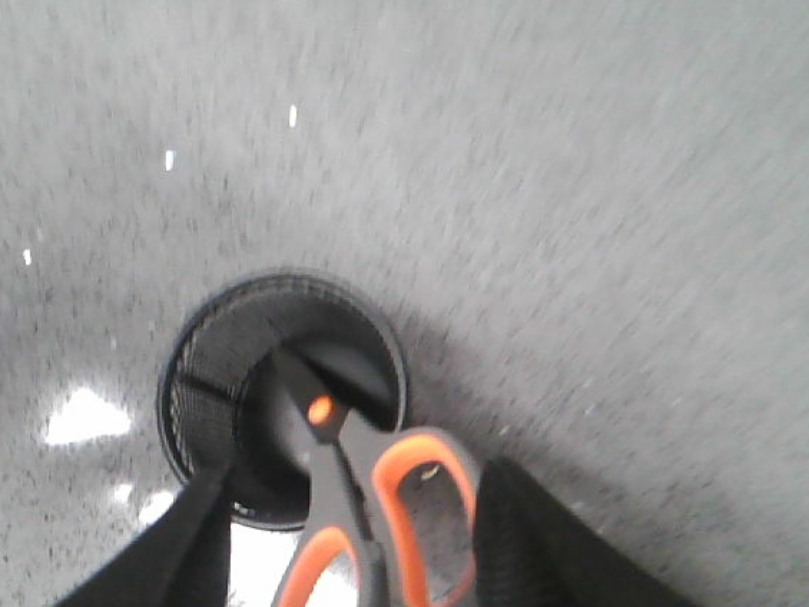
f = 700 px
Input: How far would the fingers have to move in a straight line to touch the scissors near x=357, y=457? Measure in inches. Roughly is fine. Digits only.
Output: 4
